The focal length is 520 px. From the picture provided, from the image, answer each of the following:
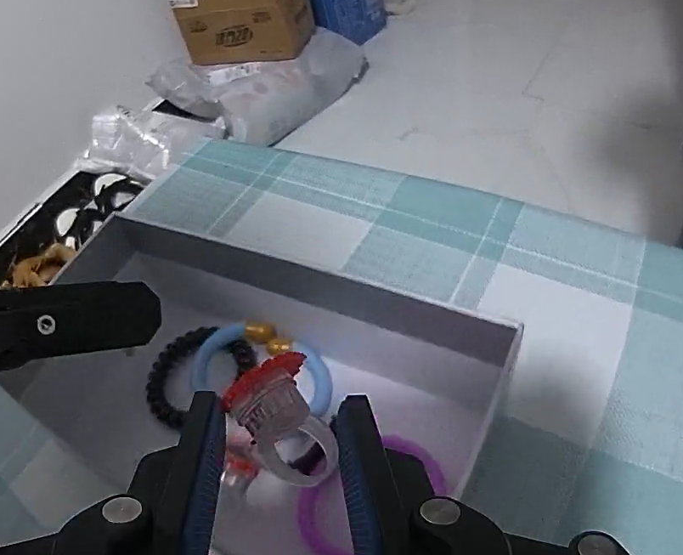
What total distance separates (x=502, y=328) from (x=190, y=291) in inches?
5.89

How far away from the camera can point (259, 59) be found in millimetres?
1059

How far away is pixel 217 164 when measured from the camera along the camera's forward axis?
1.100ft

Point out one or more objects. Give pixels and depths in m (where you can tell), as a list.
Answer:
- grey open box (294, 270): 0.188 m
- purple bracelet (338, 525)

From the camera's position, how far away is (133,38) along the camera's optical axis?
1.018 metres

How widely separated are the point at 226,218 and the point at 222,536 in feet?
0.600

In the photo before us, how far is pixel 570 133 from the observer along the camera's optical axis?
950 millimetres

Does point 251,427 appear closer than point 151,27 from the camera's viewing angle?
Yes

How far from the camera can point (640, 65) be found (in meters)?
1.085

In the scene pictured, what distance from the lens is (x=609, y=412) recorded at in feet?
0.618

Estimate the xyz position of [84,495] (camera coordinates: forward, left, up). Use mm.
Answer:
(197, 111, -97)

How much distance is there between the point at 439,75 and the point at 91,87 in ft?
2.582

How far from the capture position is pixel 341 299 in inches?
7.40

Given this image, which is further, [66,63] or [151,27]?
[151,27]

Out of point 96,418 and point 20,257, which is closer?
point 96,418

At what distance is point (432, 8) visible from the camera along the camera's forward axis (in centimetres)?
140.5

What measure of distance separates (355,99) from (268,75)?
8.45 inches

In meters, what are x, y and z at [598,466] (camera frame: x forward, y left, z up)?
(0.176, -0.101, -0.072)
